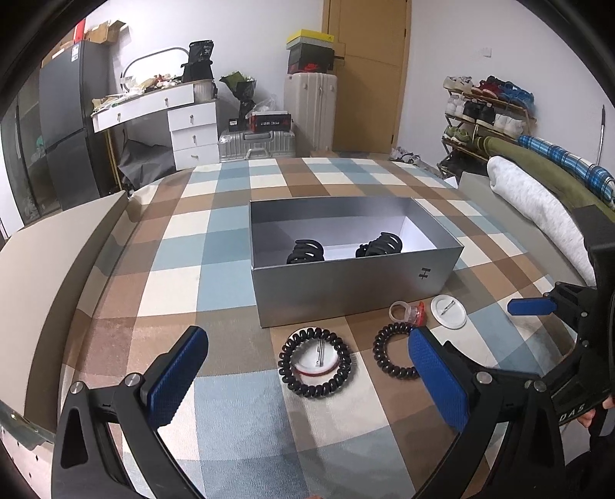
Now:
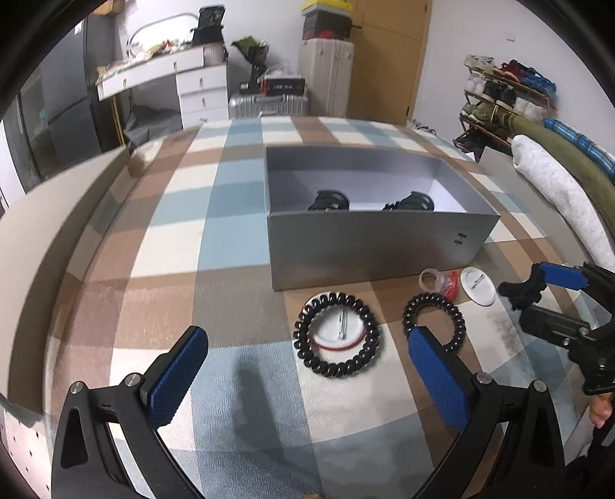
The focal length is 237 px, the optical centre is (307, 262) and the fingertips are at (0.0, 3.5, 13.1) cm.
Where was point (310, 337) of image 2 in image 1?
[292, 365]
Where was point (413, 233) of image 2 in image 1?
[380, 273]
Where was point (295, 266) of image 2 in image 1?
[278, 308]
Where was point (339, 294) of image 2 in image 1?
[315, 329]
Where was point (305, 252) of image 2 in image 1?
[286, 296]
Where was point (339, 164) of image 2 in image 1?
[316, 212]
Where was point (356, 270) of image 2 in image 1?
[332, 308]
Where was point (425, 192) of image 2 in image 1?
[394, 231]
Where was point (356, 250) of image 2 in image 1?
[329, 292]
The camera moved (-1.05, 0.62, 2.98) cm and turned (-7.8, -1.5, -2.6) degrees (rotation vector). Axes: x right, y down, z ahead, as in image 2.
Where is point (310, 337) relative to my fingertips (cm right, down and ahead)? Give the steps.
In image 1: (292, 365)
Lens distortion: too large to triangulate
Estimated depth ≈ 13.6 cm
Right of the camera ≈ 0.2 cm
Down from the camera ≈ 4.5 cm
From the fingertips = (right, down, depth) - fingertips = (0.2, 4.5, 13.6) - (0.0, 3.5, 13.1) = (0.2, 1.0, 0.5) cm
Would the fingertips close on that exact spot? maybe
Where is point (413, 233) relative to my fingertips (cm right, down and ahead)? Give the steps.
In image 1: (380, 273)
Lens distortion: too large to triangulate
Estimated depth ≈ 13.9 cm
Right of the camera ≈ 6.7 cm
Down from the camera ≈ -1.8 cm
From the fingertips = (right, down, depth) - fingertips = (6.7, -1.8, 13.9) - (0.0, 3.5, 13.1) = (6.7, -5.3, 0.8) cm
Would the fingertips close on that exact spot? no
